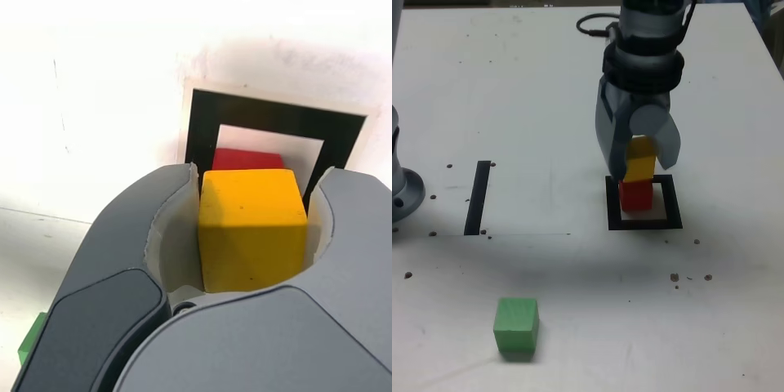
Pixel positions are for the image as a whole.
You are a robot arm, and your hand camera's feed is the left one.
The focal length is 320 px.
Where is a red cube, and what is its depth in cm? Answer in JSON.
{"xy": [247, 158], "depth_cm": 18.7}
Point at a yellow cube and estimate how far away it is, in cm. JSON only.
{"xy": [252, 228], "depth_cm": 11.7}
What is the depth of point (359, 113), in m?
0.175
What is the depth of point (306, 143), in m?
0.187
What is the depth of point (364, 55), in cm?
15.9
